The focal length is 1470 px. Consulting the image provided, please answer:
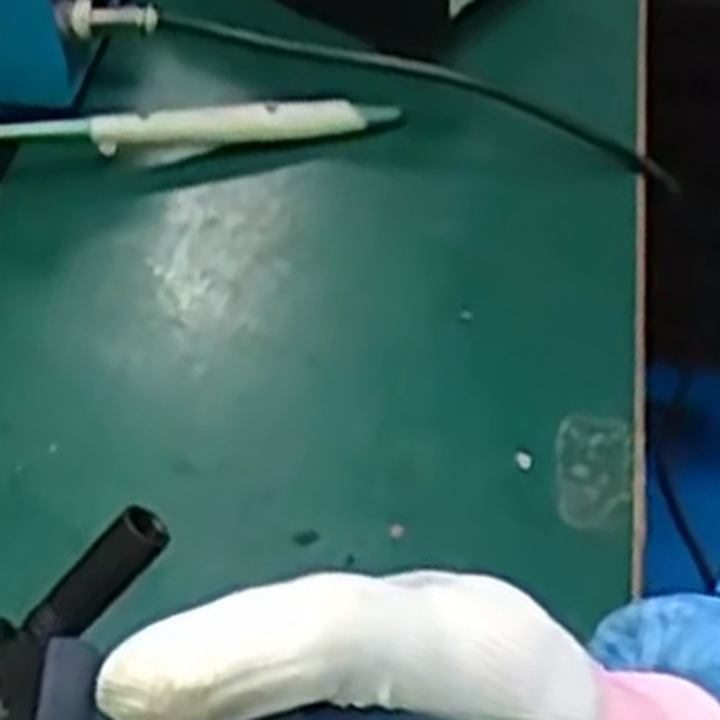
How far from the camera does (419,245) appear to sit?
1.707ft

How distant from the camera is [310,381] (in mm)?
456

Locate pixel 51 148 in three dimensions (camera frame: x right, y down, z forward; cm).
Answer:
(-11.3, -7.7, 54.2)

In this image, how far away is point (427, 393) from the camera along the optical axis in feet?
1.506

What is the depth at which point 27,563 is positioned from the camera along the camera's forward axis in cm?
41.2

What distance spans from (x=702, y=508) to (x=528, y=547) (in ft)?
3.490

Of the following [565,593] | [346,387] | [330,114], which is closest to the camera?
[565,593]

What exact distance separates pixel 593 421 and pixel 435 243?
11.0 centimetres

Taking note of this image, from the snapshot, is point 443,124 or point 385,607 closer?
point 385,607

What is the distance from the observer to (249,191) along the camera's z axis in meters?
0.532

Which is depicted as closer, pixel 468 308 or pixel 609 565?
pixel 609 565

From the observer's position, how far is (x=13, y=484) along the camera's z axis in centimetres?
43.5

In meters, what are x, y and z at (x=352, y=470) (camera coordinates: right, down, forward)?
(-0.002, 0.033, 0.432)

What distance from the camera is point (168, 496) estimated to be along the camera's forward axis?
424 millimetres

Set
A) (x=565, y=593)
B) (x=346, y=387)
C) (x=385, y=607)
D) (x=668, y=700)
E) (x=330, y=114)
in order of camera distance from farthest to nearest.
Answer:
(x=330, y=114) → (x=346, y=387) → (x=565, y=593) → (x=668, y=700) → (x=385, y=607)

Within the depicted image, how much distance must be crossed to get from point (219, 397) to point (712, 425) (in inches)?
39.75

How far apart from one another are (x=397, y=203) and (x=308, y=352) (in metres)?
0.094

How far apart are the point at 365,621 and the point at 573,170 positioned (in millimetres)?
314

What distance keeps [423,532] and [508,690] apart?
0.475ft

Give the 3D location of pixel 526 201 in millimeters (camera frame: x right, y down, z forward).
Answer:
(60, -57, 537)

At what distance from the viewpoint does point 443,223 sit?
0.530 metres

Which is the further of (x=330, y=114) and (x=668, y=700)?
(x=330, y=114)

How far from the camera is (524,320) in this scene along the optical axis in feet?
1.559
